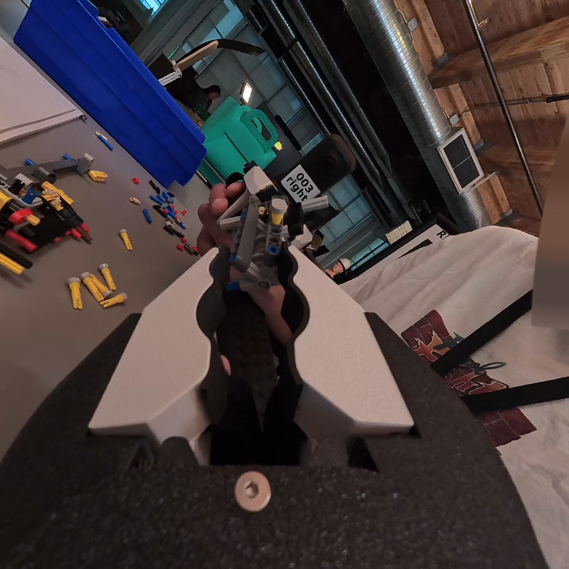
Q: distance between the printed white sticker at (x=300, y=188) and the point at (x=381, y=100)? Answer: Somewhere around 5.71 m.
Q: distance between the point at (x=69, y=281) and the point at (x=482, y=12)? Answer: Somewhere around 4.51 m.
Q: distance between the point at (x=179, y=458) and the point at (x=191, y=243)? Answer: Somewhere around 0.42 m.
